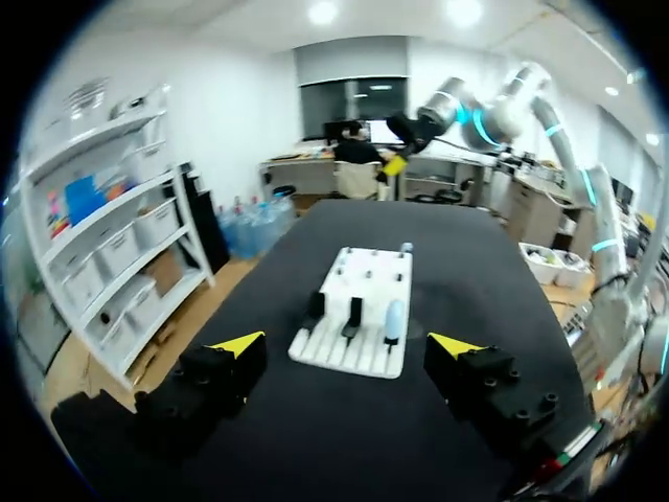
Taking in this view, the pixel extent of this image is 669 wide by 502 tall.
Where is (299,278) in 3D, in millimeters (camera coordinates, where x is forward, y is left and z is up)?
(442, 93, -47)

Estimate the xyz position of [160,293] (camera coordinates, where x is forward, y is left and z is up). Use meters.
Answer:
(1.207, 1.387, -0.285)

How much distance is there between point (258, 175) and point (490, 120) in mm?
2716

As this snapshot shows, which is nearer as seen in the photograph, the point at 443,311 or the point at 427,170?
the point at 443,311

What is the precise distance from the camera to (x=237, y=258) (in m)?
1.943

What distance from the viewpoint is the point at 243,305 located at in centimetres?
38.0

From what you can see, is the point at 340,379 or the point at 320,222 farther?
the point at 320,222

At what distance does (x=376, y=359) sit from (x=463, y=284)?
9.41 inches

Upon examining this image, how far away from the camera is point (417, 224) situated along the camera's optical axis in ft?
2.049

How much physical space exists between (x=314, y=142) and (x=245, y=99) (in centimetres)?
122.4

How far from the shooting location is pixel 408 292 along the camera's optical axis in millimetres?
380

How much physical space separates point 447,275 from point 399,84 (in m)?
2.951

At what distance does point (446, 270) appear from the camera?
16.98 inches

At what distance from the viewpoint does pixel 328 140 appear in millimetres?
2508

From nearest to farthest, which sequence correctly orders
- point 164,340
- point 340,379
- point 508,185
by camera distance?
point 340,379 → point 164,340 → point 508,185

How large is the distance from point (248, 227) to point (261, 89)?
6.549ft

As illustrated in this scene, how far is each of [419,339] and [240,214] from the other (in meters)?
1.903

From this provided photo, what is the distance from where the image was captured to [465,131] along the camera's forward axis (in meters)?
0.420

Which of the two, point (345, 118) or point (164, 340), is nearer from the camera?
point (164, 340)

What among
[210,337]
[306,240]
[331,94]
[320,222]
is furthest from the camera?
[331,94]

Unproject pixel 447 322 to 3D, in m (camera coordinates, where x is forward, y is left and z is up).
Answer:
(0.318, -0.167, -0.109)

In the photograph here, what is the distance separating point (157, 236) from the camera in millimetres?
1032

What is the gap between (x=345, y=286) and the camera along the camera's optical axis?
0.407 meters
